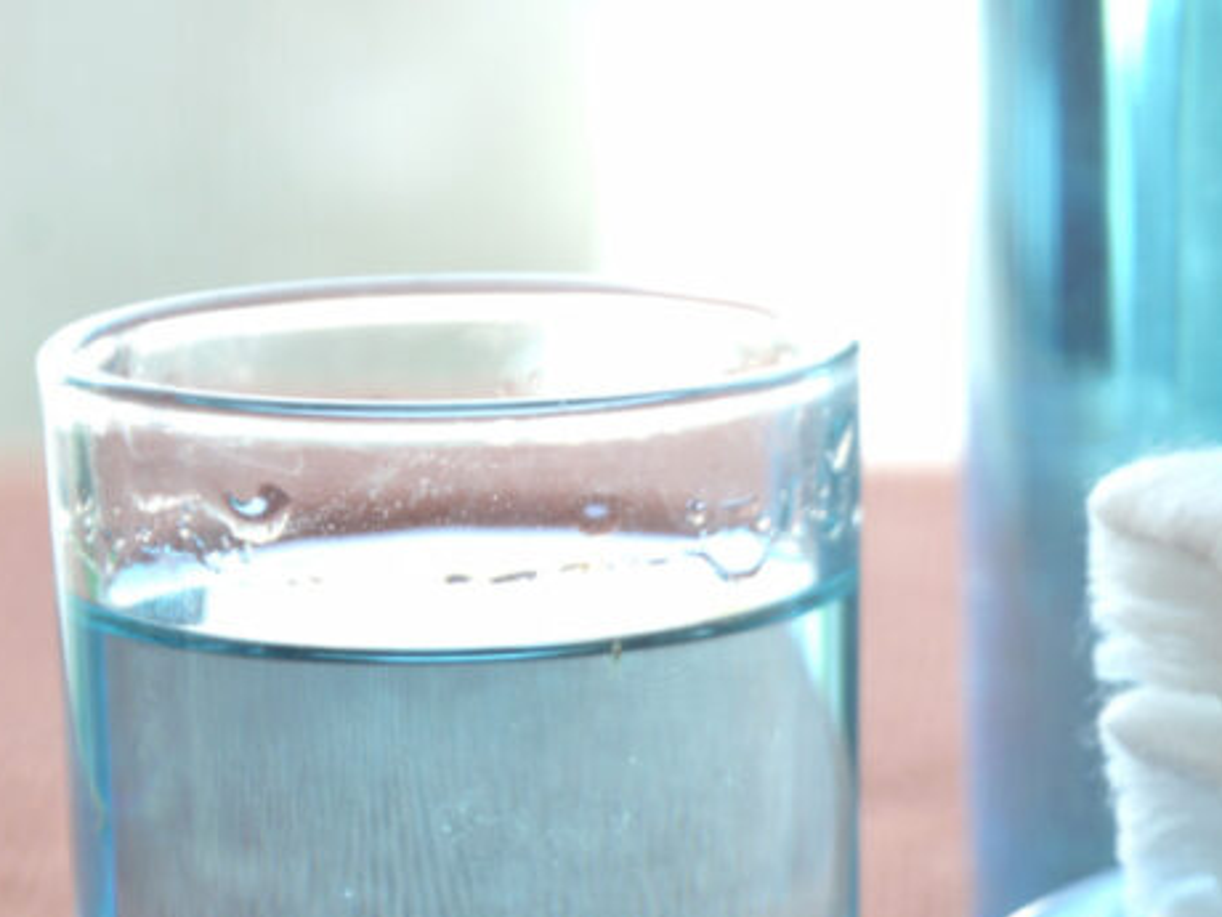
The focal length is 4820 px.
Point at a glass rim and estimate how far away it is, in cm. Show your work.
Location: (118, 322)
Opposite edges: (43, 346), (854, 346)
Span in the image = 854 - 43 = 811 px
Physical span ~ 4.5 cm
Distance from the camera = focal length * physical span / span in the image = 4820 * 4.5 / 811 = 26.7 cm
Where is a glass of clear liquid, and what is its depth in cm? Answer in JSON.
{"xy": [463, 833], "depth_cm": 26.1}
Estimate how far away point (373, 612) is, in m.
0.26
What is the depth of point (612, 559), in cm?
26.2
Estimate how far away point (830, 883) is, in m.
0.28
